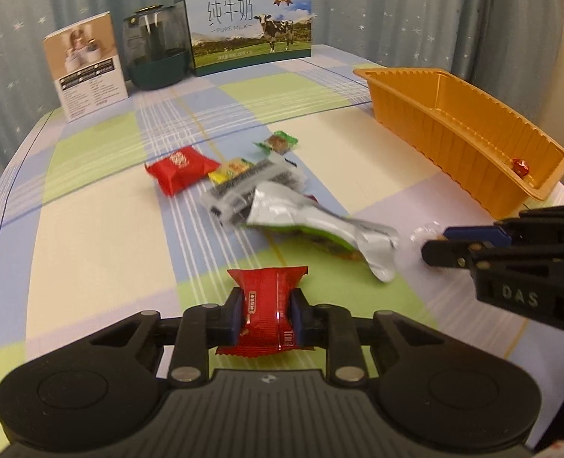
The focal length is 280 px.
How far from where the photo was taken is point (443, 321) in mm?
166

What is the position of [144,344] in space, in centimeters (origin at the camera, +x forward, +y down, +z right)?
(7.1, 3.4, -4.0)

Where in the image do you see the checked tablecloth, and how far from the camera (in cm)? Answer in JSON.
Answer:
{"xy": [98, 228], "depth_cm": 22.2}

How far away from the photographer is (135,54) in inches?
15.50

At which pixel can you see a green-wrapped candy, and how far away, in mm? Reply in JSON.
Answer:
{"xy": [278, 141], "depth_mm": 286}

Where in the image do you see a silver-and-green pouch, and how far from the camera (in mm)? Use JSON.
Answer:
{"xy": [313, 220], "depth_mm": 188}

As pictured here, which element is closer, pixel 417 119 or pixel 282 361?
pixel 282 361

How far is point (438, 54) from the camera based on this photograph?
0.900 metres

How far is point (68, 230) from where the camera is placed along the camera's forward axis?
0.218 m

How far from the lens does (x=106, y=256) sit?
20.1 cm

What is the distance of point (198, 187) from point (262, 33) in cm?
43.2

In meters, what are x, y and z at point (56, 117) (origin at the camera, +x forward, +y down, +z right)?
(0.423, -0.241, -0.483)

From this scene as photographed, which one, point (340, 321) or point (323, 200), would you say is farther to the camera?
point (323, 200)

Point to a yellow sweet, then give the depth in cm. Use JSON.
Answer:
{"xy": [232, 169], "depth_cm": 25.7}

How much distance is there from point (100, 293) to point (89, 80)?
1.417 feet

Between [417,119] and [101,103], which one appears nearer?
[417,119]

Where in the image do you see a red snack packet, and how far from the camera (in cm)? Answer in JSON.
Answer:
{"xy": [265, 307], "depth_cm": 13.6}

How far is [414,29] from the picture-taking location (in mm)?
850

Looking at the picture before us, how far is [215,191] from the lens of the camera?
0.226 m

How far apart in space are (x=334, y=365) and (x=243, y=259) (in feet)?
0.478

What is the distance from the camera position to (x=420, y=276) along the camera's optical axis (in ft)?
0.628

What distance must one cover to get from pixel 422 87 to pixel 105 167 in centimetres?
46.6
